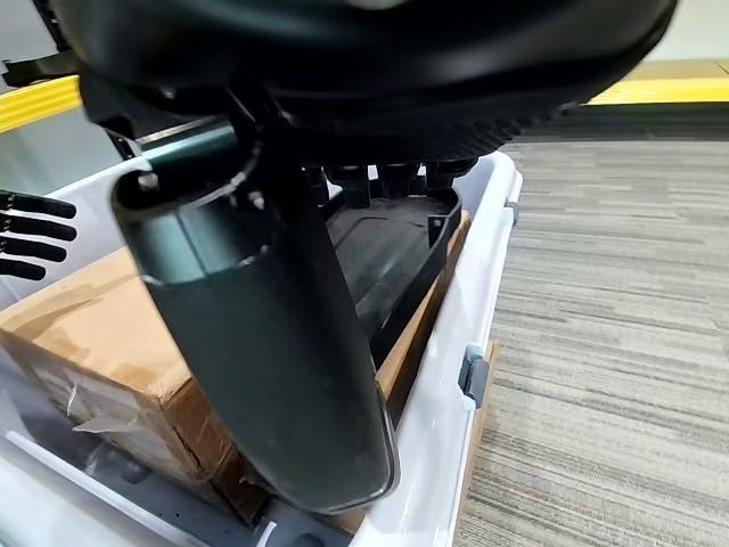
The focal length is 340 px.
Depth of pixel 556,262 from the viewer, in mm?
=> ~1012 millimeters
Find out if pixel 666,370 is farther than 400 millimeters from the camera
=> yes
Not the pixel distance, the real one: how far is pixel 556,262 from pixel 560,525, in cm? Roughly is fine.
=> ~70 centimeters
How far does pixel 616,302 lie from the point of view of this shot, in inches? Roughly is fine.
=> ~33 inches
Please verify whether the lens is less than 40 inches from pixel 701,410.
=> yes
